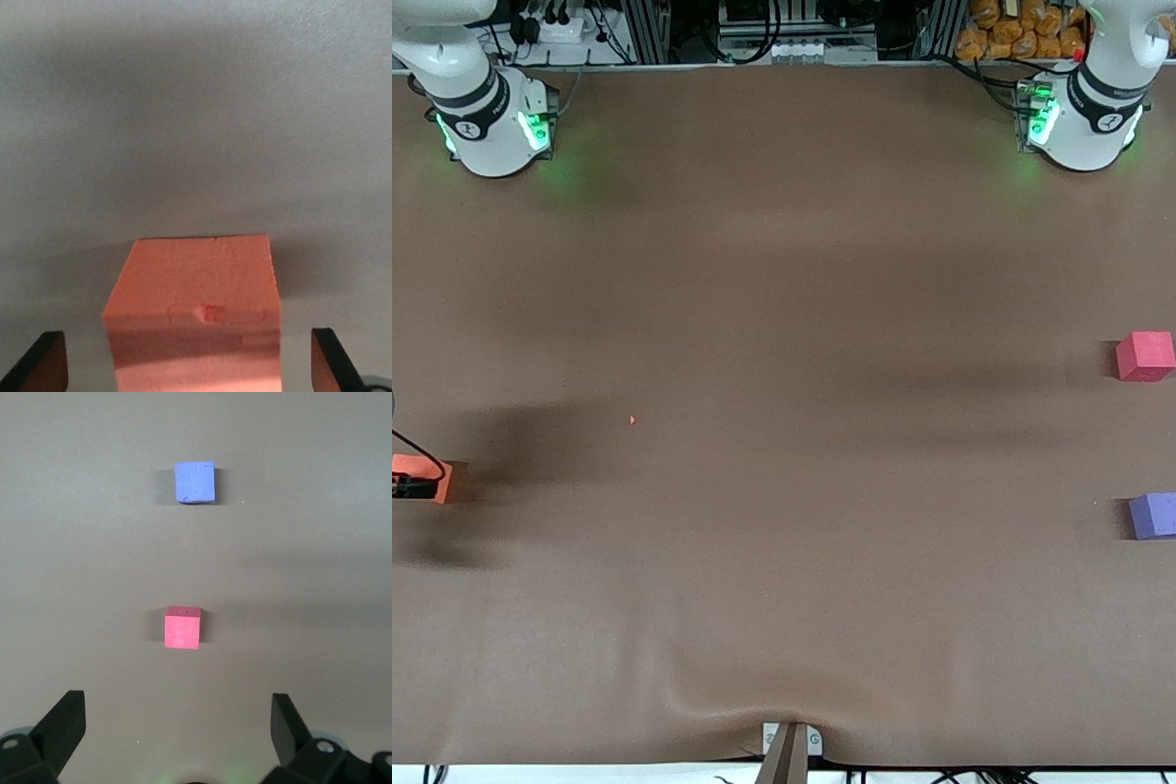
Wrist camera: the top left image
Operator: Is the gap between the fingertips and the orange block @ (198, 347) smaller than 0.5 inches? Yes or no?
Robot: No
